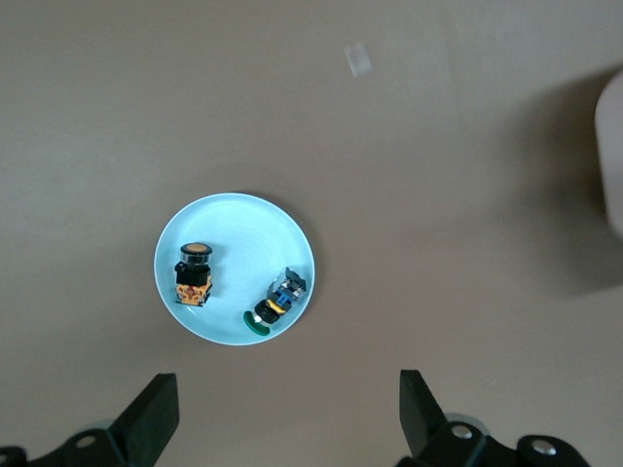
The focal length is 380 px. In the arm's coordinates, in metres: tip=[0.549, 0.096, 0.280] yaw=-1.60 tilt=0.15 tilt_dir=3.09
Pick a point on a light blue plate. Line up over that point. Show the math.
Light blue plate: pixel (256, 240)
Spot straight below the gripper: (305, 237)
Offset right in the image ≈ -0.058 m
Offset up in the image ≈ -0.008 m
Image right, in the arm's axes = (cos(yaw), sin(yaw)) = (cos(-1.60), sin(-1.60)) = (-0.029, -1.000)
Image up, in the arm's axes = (-sin(yaw), cos(yaw)) = (1.000, -0.029)
Move = offset right · image right + offset up · image up = -0.058 · (-0.029, -1.000) + (-0.008) · (1.000, -0.029) = (-0.006, 0.058) m
Goal = tip + move = (0.549, 0.096) + (-0.006, 0.058) = (0.543, 0.154) m
Length of the move = √((-0.006)² + 0.058²) = 0.058 m
Already lined up (within 0.02 m)? 0.058 ≥ 0.02, so no
